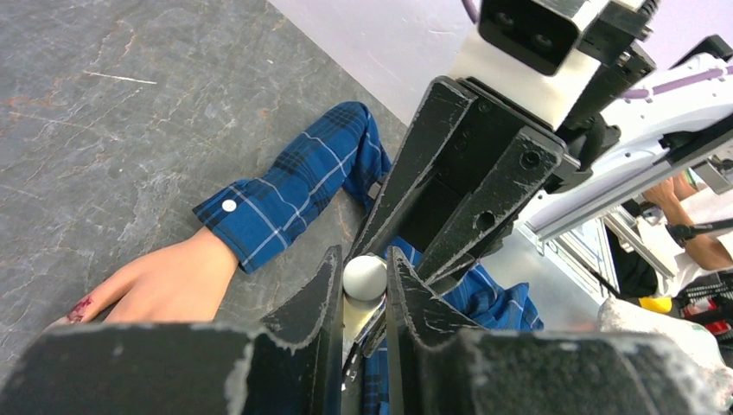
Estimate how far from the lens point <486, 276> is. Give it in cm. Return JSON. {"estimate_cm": 50.4}
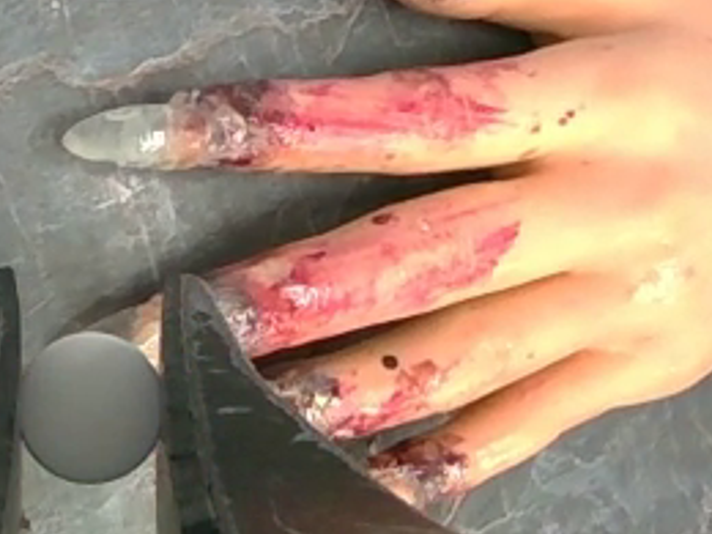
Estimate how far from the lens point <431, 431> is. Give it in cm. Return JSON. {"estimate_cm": 20.9}
